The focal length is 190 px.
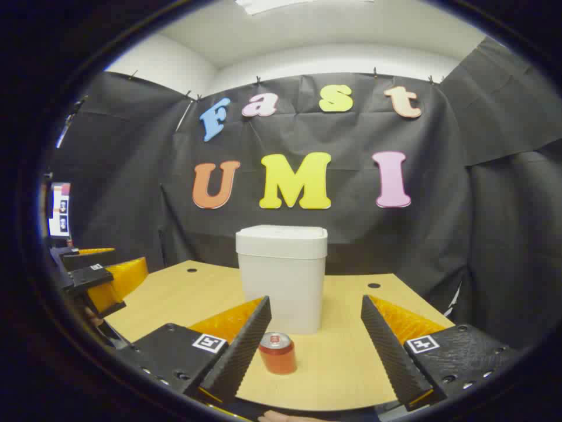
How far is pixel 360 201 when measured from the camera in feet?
2.582

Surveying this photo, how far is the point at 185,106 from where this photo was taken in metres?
1.075

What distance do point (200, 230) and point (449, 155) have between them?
4.630 ft

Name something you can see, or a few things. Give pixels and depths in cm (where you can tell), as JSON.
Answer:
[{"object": "bin", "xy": [283, 278], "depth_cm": 37.2}, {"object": "pop can", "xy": [276, 351]}]

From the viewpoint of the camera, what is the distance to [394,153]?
2.379 ft

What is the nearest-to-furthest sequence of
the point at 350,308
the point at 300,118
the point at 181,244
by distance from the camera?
the point at 350,308
the point at 300,118
the point at 181,244

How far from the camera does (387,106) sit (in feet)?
2.434

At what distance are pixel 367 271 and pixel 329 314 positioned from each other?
409 millimetres

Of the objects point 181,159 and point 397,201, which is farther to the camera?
point 181,159

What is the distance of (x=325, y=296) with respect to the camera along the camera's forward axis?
1.996 feet

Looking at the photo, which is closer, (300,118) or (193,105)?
(300,118)

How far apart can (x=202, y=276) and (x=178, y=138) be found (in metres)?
1.037

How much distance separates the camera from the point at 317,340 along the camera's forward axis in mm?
353

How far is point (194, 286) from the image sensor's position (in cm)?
65.7

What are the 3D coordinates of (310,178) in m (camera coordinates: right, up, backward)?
(0.136, 0.175, -0.867)

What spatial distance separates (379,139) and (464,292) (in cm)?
103.8

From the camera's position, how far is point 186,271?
0.821 metres

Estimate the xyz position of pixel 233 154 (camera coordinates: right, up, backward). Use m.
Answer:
(-0.275, 0.353, -0.985)
